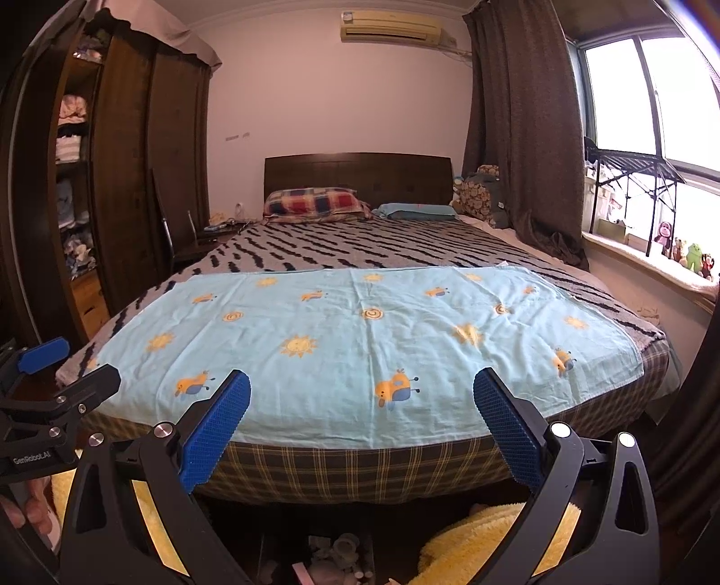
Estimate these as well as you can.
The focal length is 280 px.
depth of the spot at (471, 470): 0.321 m
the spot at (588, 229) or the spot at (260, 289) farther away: The spot at (588, 229)
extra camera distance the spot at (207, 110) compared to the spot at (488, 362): 1.316 m
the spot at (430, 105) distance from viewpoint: 1.801 m
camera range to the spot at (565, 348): 0.377 m
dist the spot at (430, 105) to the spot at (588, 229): 1.539 m
